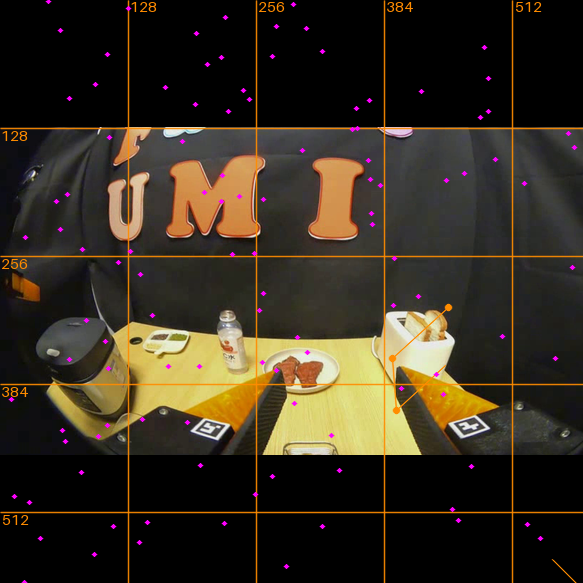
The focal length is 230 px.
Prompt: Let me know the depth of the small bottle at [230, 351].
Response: The small bottle at [230, 351] sits about 22 inches away.

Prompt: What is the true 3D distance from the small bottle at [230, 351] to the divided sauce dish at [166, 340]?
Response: Around 14 inches.

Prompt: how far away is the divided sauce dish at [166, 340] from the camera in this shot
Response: I'd say 29 inches.

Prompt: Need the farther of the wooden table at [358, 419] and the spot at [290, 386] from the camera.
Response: Farther: the spot at [290, 386]

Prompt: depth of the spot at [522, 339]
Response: That's 17 inches.

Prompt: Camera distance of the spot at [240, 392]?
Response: 5 inches from the camera.

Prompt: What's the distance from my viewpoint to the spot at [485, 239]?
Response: That's 23 inches.

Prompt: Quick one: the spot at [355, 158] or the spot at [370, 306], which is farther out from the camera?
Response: Probably the spot at [370, 306].

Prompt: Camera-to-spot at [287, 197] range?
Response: It's 27 inches away.

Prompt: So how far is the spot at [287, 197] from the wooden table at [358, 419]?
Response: About 29 inches apart.

